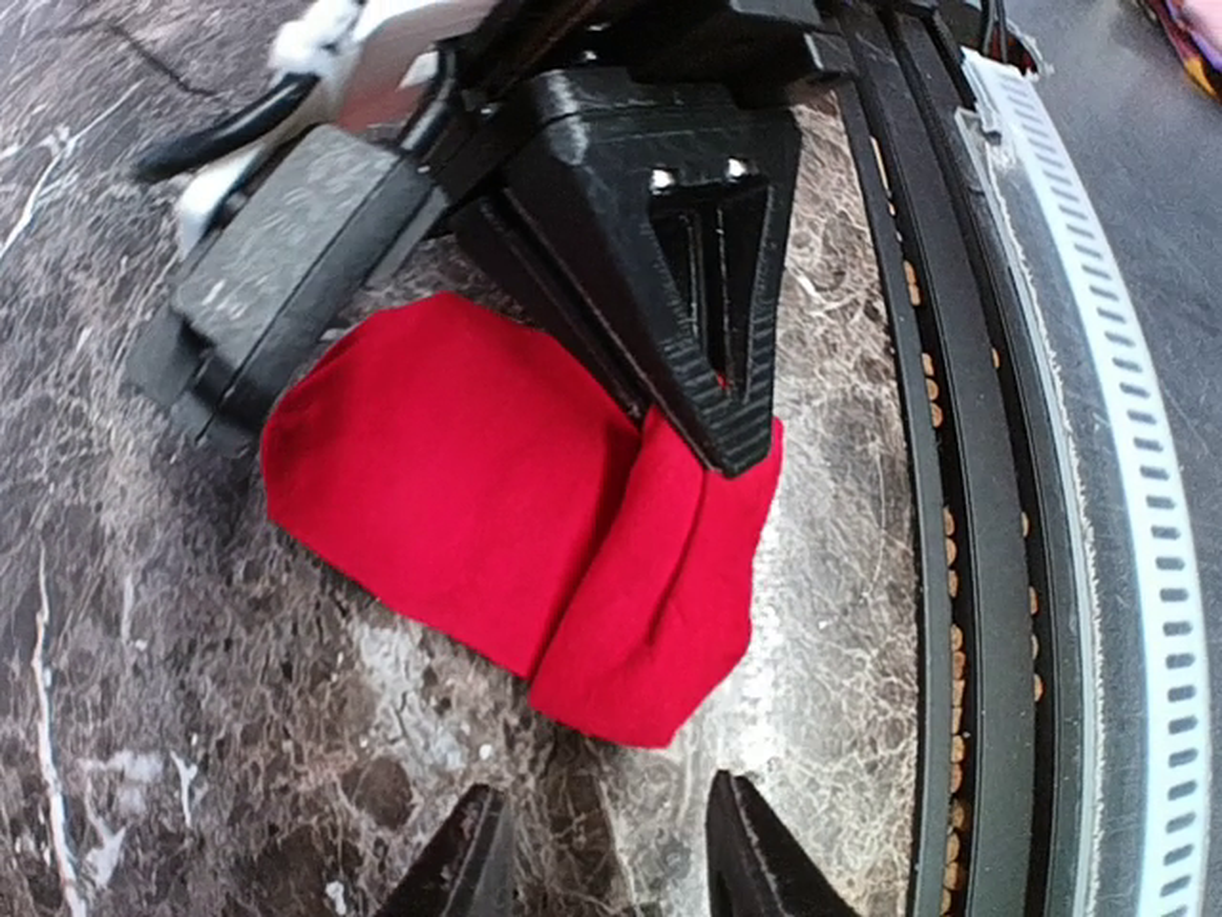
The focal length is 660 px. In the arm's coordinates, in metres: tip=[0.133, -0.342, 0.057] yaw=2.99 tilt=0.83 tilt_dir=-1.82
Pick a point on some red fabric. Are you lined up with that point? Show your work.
Red fabric: at (451, 463)
Spot straight below the gripper: (585, 781)
Offset right in the picture: about -0.031 m
Offset up in the picture: about 0.073 m
Picture right, in the arm's axes = (cos(yaw), sin(yaw)) = (cos(2.99), sin(2.99)) = (-0.989, 0.151)
Picture up, in the arm's axes = (-sin(yaw), cos(yaw)) = (-0.151, -0.989)
Move = offset right * picture right + offset up * picture up = -0.031 * (-0.989, 0.151) + 0.073 * (-0.151, -0.989) = (0.020, -0.077) m
New position = tip + move = (0.133, -0.342) + (0.020, -0.077) = (0.153, -0.419) m
Length of the move = sqrt(0.020^2 + (-0.077)^2) = 0.080 m
Lined up (within 0.02 m)? 0.080 >= 0.02, so no
